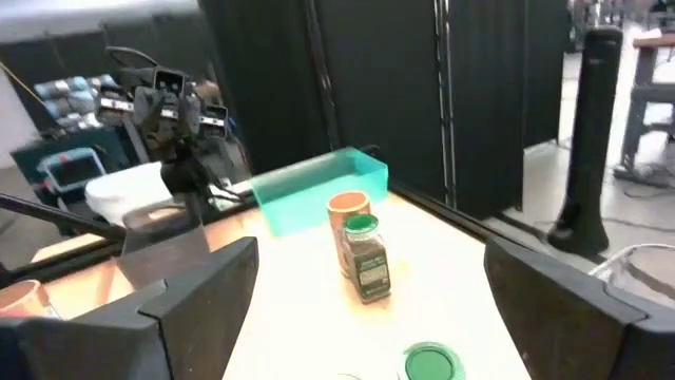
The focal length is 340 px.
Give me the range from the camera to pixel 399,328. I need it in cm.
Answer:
39
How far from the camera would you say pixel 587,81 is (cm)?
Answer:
134
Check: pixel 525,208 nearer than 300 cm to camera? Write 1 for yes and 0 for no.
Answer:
1
